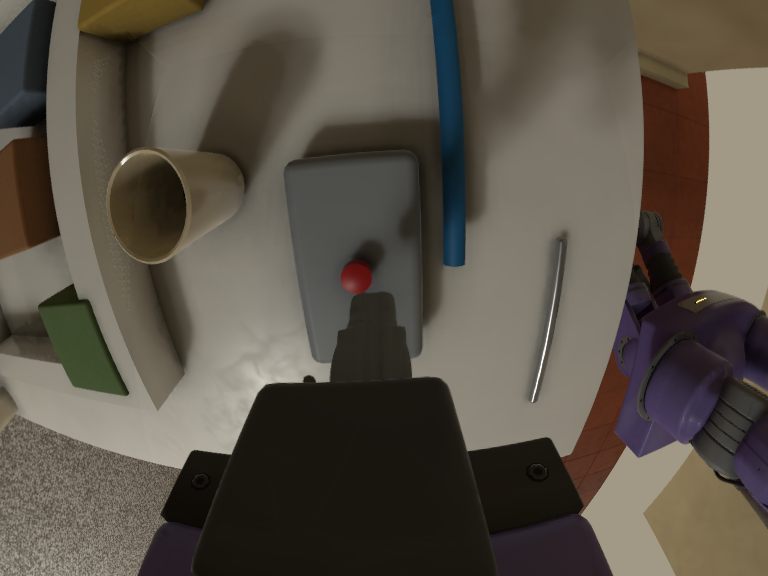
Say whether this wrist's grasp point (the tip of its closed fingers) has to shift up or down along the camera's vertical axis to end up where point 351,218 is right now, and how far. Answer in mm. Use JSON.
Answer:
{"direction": "up", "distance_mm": 50}

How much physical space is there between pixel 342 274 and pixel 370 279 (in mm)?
16

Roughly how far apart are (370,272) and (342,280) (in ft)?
0.054

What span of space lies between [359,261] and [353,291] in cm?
1.8

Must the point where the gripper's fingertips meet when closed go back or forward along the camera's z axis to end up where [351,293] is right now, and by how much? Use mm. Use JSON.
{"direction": "forward", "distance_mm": 32}

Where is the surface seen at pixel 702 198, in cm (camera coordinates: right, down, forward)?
(164.0, -46.1, 103.9)

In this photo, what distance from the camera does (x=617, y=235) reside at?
21.8cm

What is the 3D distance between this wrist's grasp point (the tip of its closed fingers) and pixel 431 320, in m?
0.086

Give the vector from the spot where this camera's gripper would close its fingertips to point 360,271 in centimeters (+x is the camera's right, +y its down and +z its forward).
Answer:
(-0.8, -1.9, 1.1)

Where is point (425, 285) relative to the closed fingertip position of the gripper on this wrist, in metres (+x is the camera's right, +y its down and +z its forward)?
(0.035, -0.012, 0.063)

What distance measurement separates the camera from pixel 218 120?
182 millimetres

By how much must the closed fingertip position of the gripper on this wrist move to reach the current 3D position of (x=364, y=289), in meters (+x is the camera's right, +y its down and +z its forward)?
(-0.006, -0.009, 0.016)

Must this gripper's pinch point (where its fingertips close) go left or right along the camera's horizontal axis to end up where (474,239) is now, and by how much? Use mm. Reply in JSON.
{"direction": "right", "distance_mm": 69}

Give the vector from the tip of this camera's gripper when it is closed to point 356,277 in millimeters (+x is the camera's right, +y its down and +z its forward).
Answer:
(-10, -16, 12)

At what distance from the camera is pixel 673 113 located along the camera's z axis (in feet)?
2.934

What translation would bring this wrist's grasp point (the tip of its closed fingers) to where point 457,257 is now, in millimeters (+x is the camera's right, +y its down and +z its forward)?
(49, -28, 21)

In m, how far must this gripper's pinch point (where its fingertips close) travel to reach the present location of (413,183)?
0.073

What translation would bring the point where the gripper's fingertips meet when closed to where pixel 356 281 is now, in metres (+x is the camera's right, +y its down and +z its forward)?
(-0.010, -0.014, 0.013)

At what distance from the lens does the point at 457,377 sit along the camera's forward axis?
264mm

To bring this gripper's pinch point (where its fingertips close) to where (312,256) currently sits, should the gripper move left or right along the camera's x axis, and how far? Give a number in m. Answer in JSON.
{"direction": "left", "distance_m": 0.038}
